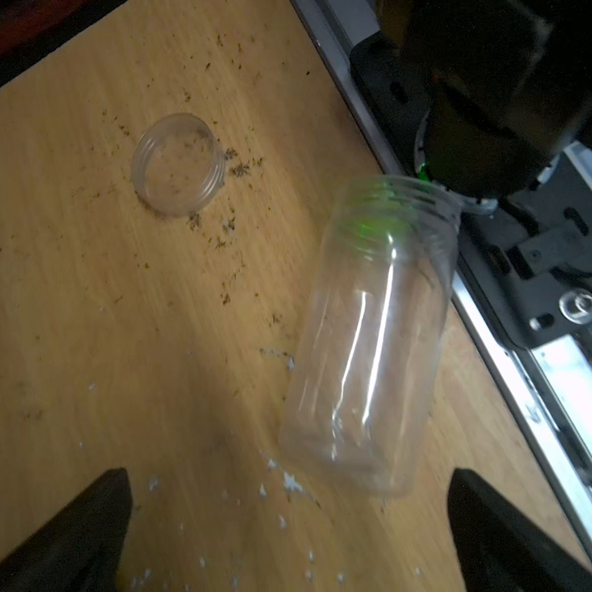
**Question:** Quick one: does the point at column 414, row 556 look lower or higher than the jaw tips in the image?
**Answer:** Lower.

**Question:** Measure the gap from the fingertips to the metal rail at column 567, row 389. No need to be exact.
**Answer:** 16 centimetres.

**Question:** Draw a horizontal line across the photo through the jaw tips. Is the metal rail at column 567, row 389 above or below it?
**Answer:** Above.

